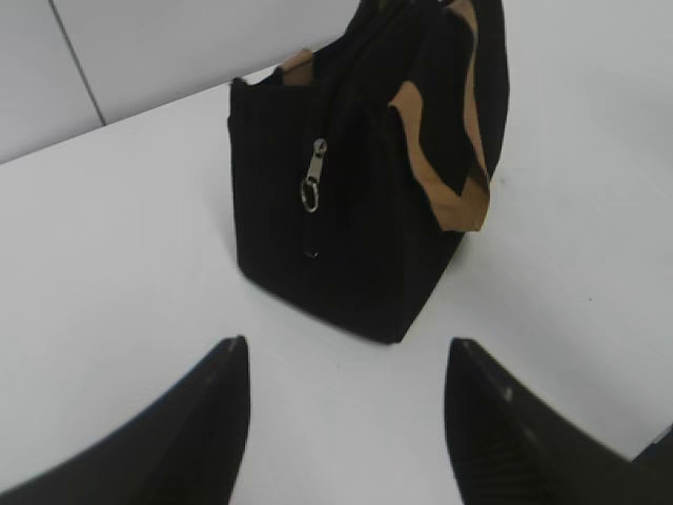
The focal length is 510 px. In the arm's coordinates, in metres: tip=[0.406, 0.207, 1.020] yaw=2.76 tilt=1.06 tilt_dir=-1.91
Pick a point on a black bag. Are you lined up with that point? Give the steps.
Black bag: at (358, 210)
Where the gripper would land if lowered vertically: below the picture
Gap right in the picture ≈ -0.001 m
Gap up in the picture ≈ 0.167 m
Picture right, in the arm's axes = (cos(yaw), sin(yaw)) = (cos(2.76), sin(2.76)) = (-0.928, 0.372)
Picture up, in the arm's axes = (-sin(yaw), cos(yaw)) = (-0.372, -0.928)
Move = gap right × picture right + gap up × picture up = -0.001 × (-0.928, 0.372) + 0.167 × (-0.372, -0.928) = (-0.061, -0.155) m
New position = tip + move = (0.406, 0.207) + (-0.061, -0.155) = (0.345, 0.052) m
Length of the move = √((-0.061)² + (-0.155)²) = 0.167 m
Lined up (within 0.02 m)? 0.167 ≥ 0.02, so no
